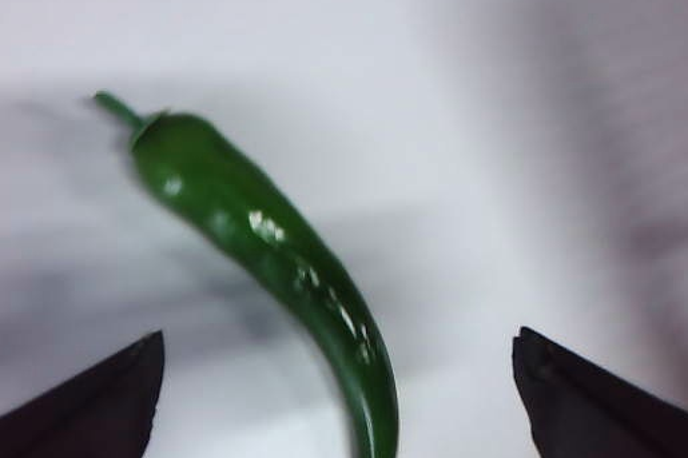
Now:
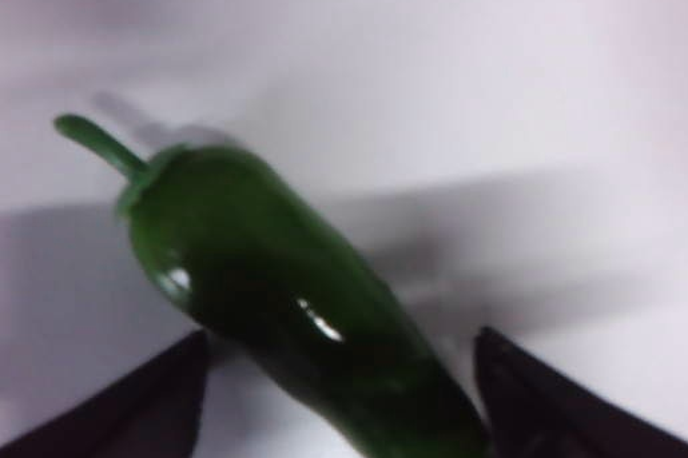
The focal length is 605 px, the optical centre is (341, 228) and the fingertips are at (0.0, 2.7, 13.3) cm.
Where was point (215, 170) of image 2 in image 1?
[186, 123]
